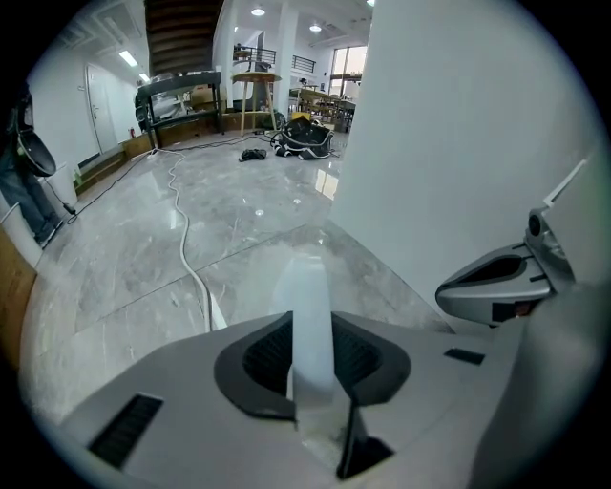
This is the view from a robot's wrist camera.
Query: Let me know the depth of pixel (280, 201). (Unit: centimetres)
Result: 42.5 centimetres.
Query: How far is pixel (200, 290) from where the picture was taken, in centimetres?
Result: 21.3 centimetres.
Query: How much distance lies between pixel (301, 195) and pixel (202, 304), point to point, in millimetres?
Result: 403 millimetres.
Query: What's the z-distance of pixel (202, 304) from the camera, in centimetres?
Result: 19.9 centimetres.
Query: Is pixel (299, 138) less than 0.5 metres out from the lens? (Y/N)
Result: N.
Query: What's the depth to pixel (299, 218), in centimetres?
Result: 37.7 centimetres.
